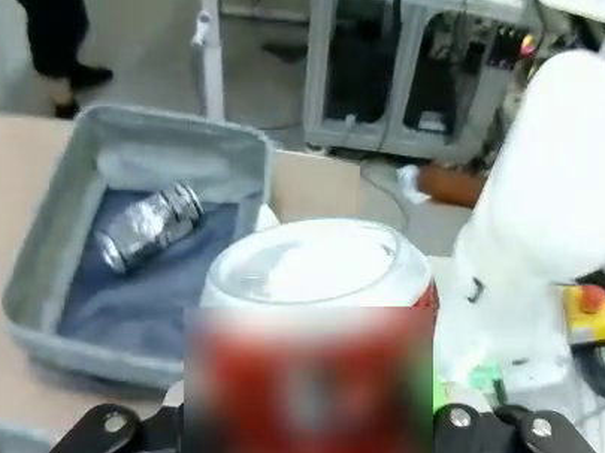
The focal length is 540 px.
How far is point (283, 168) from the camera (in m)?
0.691
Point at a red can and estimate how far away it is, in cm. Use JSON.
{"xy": [317, 378], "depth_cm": 8.8}
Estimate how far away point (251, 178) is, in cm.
63.7
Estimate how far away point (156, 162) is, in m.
0.629
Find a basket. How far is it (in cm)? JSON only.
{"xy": [57, 250], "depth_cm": 54.2}
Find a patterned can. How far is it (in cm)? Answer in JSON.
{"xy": [150, 227], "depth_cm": 56.0}
